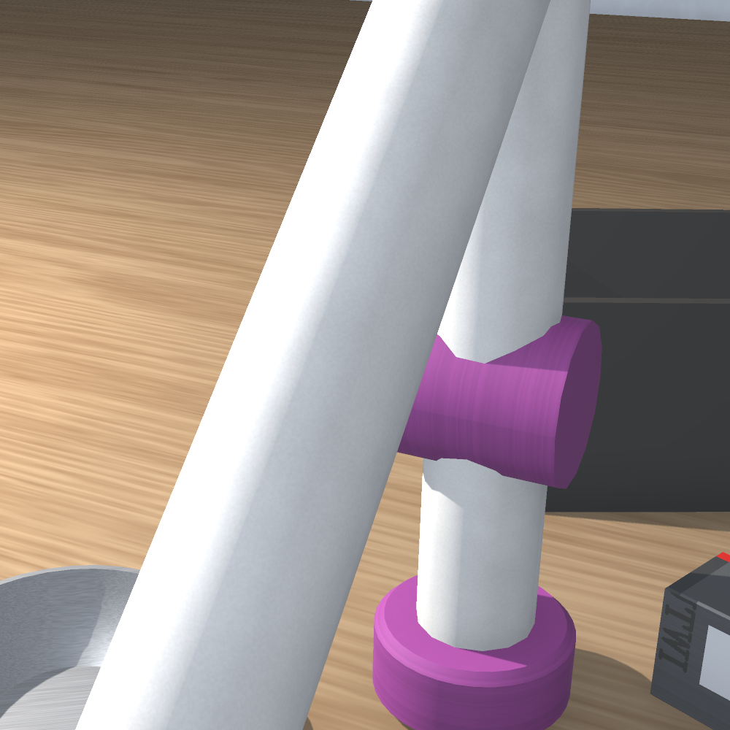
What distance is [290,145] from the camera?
1.570 metres

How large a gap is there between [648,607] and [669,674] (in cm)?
7.2

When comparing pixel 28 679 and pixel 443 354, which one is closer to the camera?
pixel 443 354

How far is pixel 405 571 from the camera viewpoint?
0.556 meters

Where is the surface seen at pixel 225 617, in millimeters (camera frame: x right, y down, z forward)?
(-30, 54, 243)

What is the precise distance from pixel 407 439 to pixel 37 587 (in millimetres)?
181

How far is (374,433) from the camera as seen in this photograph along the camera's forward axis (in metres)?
0.267

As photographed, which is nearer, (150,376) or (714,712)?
(714,712)

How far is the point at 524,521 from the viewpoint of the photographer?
0.423 m

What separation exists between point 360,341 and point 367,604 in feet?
0.942

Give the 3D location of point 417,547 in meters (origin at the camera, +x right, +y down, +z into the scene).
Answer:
(0.027, 0.093, 0.577)

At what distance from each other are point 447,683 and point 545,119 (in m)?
0.210

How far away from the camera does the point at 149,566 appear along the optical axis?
25.7cm

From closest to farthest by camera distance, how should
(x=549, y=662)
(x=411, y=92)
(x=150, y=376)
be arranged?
(x=411, y=92) < (x=549, y=662) < (x=150, y=376)

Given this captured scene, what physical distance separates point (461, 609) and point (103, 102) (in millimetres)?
1611

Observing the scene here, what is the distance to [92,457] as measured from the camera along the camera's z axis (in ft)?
2.179

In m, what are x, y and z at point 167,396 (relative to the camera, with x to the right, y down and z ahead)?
(-0.131, 0.021, 0.751)

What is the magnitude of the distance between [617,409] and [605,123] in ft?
4.251

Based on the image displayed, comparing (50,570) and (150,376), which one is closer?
(50,570)

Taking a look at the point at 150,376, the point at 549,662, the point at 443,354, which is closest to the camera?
the point at 443,354

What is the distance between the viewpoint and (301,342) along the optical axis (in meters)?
0.266

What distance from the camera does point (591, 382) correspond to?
16.72 inches

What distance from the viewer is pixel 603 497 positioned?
614mm
